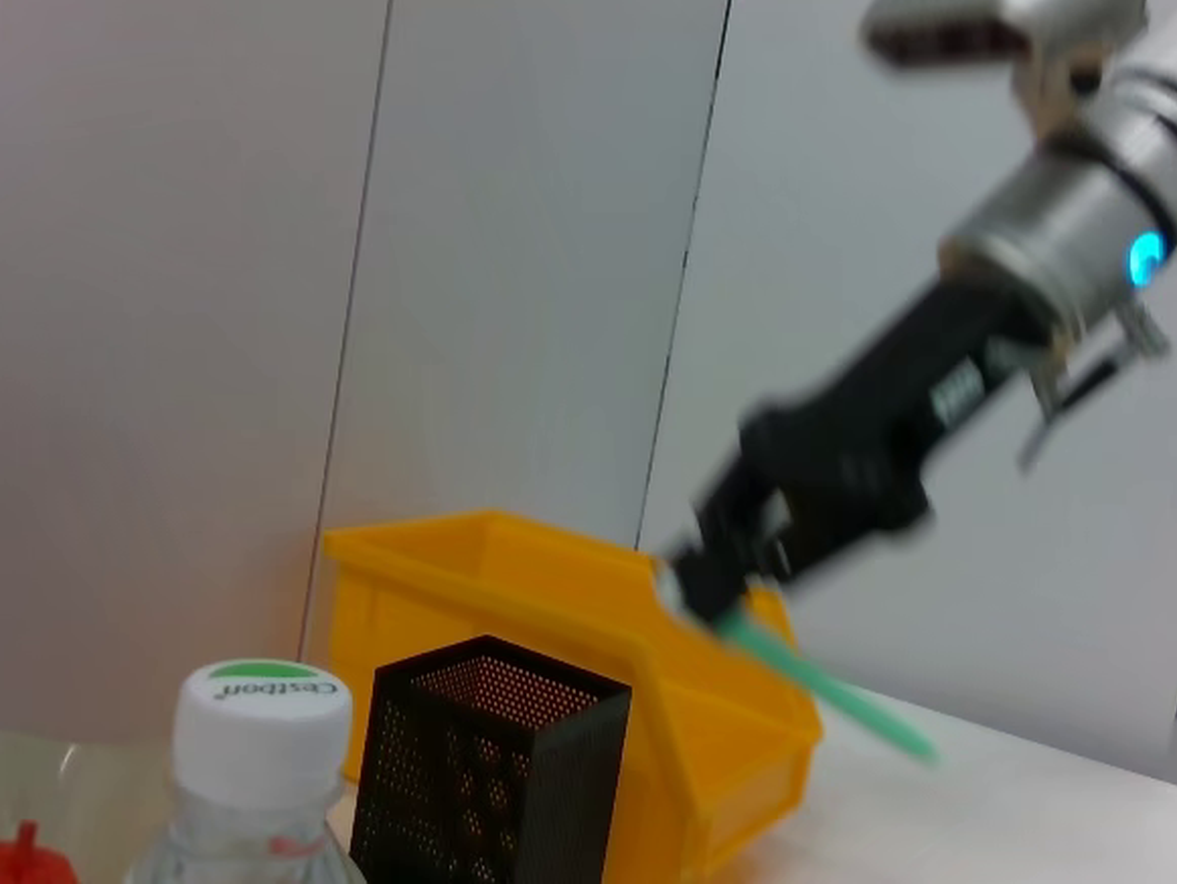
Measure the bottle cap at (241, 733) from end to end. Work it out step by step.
True span ≈ 3.1 cm
Opposite edges: (174, 728), (348, 741)
Apparent span = √((348 - 174)² + (741 - 728)²) = 174 px
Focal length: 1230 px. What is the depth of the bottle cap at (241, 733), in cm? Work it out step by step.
Distance from the camera = focal length · true span / apparent span = 1230 · 3.1 / 174 = 21.9 cm
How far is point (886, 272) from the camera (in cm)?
91.8
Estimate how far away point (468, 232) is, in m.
0.692
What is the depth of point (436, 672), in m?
0.480
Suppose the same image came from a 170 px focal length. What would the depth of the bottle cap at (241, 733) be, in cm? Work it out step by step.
Distance from the camera = focal length · true span / apparent span = 170 · 3.1 / 174 = 3.0 cm
